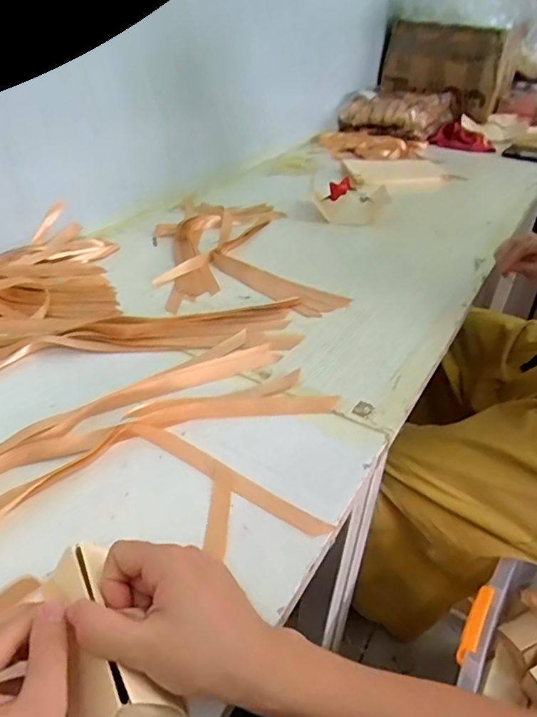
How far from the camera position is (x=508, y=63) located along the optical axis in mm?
1529

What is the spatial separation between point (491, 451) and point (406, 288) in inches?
12.28

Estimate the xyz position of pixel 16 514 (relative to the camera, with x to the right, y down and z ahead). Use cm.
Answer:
(-23.8, 14.7, 49.0)

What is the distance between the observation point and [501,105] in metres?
1.592

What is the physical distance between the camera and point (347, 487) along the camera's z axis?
0.537 m

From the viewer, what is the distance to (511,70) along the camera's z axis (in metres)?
1.548

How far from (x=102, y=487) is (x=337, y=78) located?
1.431 metres

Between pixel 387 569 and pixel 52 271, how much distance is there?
797 millimetres

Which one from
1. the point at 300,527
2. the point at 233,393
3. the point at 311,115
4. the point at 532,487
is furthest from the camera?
the point at 311,115

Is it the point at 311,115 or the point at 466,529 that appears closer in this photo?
the point at 466,529

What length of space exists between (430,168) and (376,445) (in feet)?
2.903

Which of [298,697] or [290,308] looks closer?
[298,697]

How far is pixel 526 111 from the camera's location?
1.572 meters

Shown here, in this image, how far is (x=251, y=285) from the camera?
2.852ft

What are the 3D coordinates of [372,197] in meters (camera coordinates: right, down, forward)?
(0.215, -0.333, 1.081)

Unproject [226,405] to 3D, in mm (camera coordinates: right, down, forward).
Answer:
(-50, 56, 620)

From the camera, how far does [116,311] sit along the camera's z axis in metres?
0.768

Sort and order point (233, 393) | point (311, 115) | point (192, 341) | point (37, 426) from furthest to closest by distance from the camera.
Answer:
point (311, 115)
point (192, 341)
point (233, 393)
point (37, 426)

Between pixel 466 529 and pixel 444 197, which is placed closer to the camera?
pixel 466 529

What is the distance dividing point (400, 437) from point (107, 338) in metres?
0.496

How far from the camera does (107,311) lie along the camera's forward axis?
2.518 ft

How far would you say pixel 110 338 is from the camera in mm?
700

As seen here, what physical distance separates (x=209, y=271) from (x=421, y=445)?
1.499 feet
